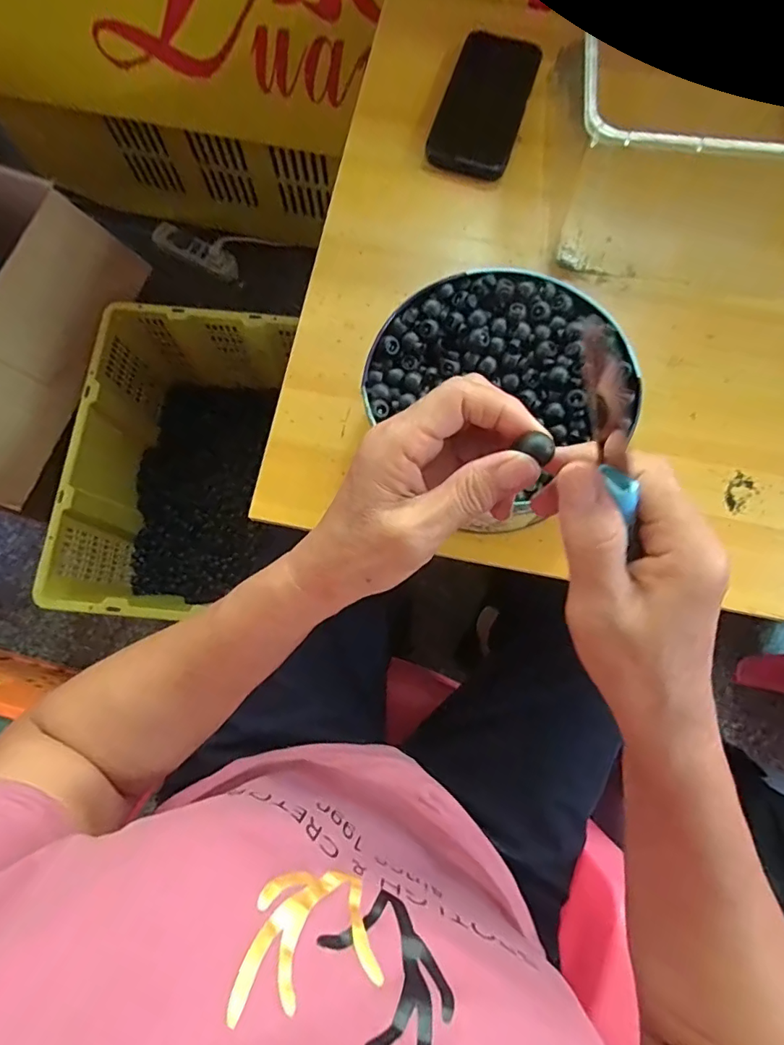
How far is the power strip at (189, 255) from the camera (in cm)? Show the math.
Opposite edges: (153, 230), (239, 271)
Physical size parallel to the image plane ≈ 20.5 cm
Size in pixels = √((239 - 153)² + (271 - 230)²) = 95 px
Focal length ≈ 490 px
Distance from the camera = focal length × physical size / size in pixels = 490 × 20.5 / 95 = 105.7 cm
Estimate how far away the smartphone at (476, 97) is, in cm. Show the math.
Opposite edges: (503, 36), (457, 175)
Physical size parallel to the image plane ≈ 14.5 cm
Size in pixels = √((503 - 457)² + (175 - 36)²) = 146 px
Distance from the camera = focal length × physical size / size in pixels = 490 × 14.5 / 146 = 48.7 cm
